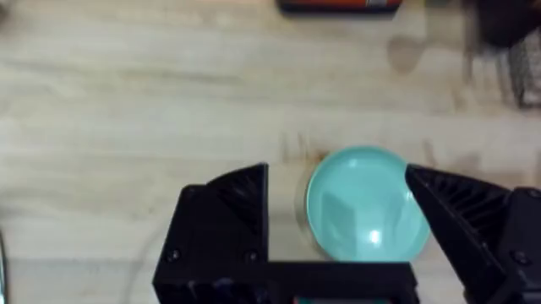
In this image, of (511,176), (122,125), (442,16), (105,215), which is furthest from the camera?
(442,16)

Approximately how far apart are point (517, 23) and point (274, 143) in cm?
39.1

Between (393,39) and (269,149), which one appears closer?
(269,149)

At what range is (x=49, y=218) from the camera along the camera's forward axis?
0.403 m

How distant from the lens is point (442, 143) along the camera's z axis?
48.3cm

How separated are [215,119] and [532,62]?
56.5cm

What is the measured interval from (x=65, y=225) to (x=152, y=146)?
150mm

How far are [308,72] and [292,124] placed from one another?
9.6cm

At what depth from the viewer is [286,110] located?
18.65 inches

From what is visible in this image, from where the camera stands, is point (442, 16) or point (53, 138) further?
point (442, 16)

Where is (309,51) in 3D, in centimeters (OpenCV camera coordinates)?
(6.9, -17.0, 50.6)

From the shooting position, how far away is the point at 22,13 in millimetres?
479

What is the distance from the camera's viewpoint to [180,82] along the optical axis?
1.543 feet

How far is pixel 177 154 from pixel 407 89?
0.378 m

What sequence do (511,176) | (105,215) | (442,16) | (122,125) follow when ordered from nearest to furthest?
(105,215)
(122,125)
(511,176)
(442,16)

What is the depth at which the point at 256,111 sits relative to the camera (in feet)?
1.536

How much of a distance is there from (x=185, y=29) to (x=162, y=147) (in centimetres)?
20.0

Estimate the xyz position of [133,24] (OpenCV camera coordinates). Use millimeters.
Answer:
(-216, -209, 491)

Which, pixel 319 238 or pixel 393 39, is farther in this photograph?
pixel 393 39

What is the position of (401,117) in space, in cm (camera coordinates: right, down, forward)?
(21.3, -5.9, 48.9)

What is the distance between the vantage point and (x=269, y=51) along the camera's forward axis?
50.0 centimetres

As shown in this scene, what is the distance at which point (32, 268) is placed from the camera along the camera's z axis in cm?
38.7

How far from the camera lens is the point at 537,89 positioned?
52.7 centimetres
